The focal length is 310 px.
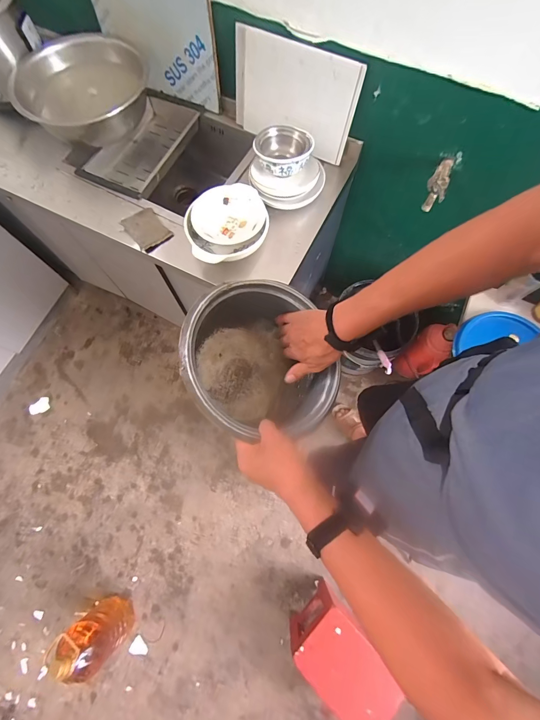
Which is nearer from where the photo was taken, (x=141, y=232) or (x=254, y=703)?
(x=141, y=232)

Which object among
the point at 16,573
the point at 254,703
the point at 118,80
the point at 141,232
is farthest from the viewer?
the point at 16,573

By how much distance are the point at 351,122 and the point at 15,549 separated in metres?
1.970

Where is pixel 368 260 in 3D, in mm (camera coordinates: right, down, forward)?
(380, -387, 1209)

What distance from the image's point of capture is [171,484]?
4.459 feet

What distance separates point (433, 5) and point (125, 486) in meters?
1.764

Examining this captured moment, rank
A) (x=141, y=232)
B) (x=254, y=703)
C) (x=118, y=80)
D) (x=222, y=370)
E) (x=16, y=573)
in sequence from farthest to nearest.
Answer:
(x=16, y=573), (x=254, y=703), (x=118, y=80), (x=141, y=232), (x=222, y=370)

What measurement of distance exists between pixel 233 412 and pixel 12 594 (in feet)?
4.780

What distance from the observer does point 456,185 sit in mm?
845

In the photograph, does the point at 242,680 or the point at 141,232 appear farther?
the point at 242,680

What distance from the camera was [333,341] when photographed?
48.2 centimetres

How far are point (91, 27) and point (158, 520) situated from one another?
1.698 meters

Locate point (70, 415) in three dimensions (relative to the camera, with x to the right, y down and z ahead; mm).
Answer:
(-921, 258, 1445)

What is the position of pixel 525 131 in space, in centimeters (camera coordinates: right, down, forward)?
(56.8, -50.8, 69.5)

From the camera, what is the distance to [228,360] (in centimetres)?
62.3

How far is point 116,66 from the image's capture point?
89.3cm

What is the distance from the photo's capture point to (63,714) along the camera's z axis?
1.159 meters

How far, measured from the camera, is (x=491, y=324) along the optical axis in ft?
3.261

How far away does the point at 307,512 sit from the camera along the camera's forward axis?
375 mm

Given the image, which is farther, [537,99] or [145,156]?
[145,156]

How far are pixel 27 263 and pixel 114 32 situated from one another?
3.150 feet

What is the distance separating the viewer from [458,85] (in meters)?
0.679

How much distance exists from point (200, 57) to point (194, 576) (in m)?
1.722
